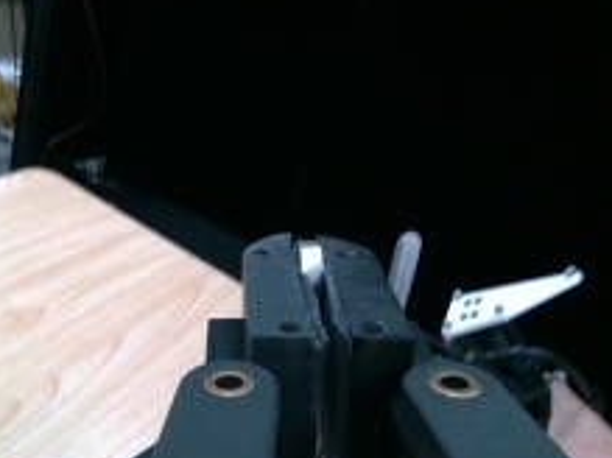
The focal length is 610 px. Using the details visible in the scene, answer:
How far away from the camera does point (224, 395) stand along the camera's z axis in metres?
0.068

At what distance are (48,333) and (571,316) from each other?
3.153ft

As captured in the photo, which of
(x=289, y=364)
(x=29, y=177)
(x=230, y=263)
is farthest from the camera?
(x=230, y=263)

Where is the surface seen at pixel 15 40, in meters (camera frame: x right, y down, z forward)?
(-0.925, -0.599, 1.871)

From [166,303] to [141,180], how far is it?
1.090m

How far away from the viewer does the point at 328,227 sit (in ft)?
4.291

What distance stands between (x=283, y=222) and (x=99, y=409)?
983 millimetres

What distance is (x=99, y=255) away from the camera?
537 mm

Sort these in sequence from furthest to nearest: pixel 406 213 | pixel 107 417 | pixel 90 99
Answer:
pixel 90 99 > pixel 406 213 > pixel 107 417

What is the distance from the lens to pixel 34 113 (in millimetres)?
1488

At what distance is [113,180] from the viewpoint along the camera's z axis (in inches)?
62.74

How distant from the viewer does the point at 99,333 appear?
450 mm

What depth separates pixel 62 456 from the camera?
13.72 inches

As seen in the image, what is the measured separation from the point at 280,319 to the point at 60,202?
0.565 meters

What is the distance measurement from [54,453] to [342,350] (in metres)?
0.330

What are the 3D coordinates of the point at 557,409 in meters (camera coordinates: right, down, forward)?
(0.168, 0.122, 0.419)

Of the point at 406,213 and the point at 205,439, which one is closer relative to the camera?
the point at 205,439

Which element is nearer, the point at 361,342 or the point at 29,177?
the point at 361,342

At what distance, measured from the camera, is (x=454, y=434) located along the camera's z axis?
64mm

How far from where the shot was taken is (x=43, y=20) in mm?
1386

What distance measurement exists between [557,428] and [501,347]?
75mm

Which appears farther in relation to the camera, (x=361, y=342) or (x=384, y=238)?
(x=384, y=238)

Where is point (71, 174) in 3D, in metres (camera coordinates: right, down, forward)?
(-0.642, -0.148, 1.612)
